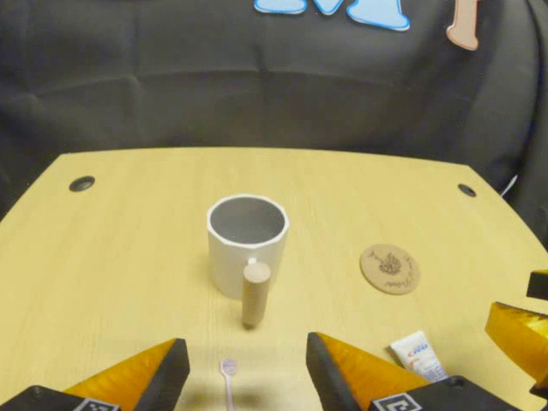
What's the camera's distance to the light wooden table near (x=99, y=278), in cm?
It's 28.2 centimetres away.
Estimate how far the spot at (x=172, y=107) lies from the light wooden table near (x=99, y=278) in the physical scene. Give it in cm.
Best guess: 49.2 centimetres.
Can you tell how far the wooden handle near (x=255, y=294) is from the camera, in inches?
8.5 inches or so.
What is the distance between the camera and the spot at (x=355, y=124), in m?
It's roughly 0.685 metres from the lens.
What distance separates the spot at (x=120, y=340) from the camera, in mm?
Roughly 221 millimetres.
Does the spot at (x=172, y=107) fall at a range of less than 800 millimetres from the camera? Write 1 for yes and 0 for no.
1
